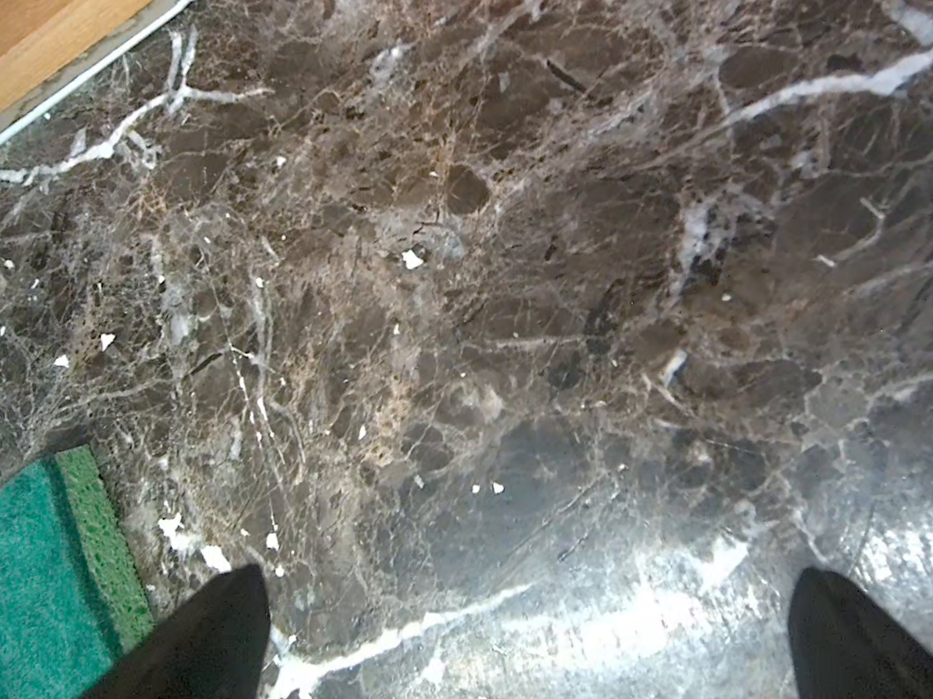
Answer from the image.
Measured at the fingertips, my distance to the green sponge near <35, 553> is 0.250 meters.
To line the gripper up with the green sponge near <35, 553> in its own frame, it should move 0.198 meters left and 0.116 meters down.
